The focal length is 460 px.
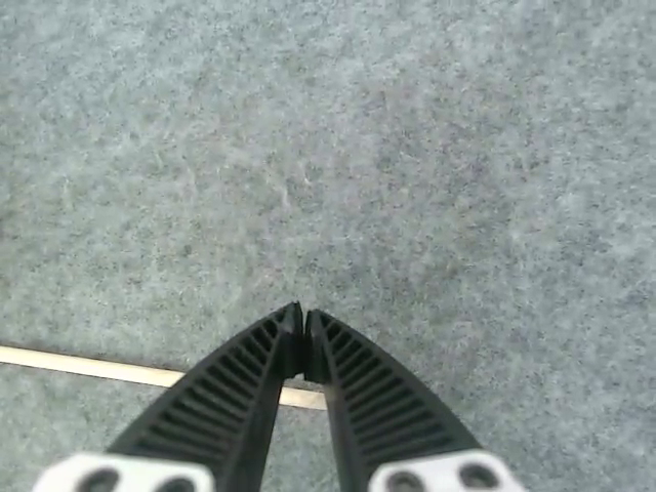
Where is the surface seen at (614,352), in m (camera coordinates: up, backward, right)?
(-0.035, -0.149, 0.093)

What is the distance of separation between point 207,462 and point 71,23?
0.741 ft

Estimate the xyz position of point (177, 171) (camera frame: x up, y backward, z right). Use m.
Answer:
(0.029, -0.190, -0.059)

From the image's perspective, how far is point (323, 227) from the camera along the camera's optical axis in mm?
175

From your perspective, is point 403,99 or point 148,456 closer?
point 148,456

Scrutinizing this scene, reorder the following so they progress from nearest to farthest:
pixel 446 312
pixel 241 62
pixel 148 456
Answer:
pixel 148 456 < pixel 446 312 < pixel 241 62

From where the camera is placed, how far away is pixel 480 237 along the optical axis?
166 millimetres

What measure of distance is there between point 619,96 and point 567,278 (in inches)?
2.93

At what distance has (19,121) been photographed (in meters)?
0.208

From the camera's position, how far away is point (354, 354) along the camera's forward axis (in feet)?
0.367

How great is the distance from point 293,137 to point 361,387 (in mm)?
116

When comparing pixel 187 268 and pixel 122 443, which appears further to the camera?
pixel 187 268

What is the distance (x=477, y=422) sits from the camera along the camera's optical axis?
14.8 centimetres

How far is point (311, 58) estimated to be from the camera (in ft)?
0.650

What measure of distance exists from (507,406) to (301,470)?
2.71 inches

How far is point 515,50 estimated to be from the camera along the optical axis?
0.186m

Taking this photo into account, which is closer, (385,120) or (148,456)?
(148,456)

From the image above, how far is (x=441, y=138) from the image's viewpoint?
0.587 feet

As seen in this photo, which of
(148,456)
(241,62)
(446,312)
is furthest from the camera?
(241,62)

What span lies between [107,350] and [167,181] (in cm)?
6.8

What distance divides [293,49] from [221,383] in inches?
6.00

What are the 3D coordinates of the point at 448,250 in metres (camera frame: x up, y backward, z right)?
(-0.003, -0.166, 0.044)

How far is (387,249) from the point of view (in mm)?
169
